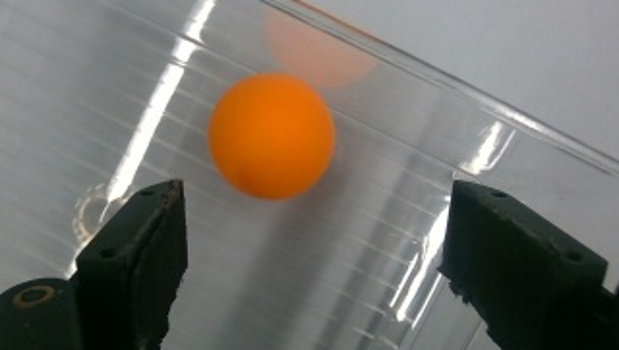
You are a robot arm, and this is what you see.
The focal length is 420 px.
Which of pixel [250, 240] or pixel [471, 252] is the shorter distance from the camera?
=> pixel [471, 252]
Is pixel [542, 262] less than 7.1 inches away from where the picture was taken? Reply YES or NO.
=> YES
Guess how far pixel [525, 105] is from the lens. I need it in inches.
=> 6.5 inches
